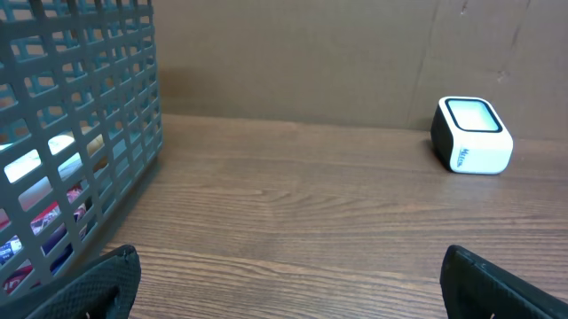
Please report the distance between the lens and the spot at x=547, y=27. 48.9 cm.
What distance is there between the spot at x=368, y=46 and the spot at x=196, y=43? 35.1 cm.
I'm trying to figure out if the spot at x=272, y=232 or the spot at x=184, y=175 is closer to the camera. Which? The spot at x=272, y=232.
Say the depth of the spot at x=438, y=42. 52.4 cm.
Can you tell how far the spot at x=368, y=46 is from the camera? 54.6 cm.
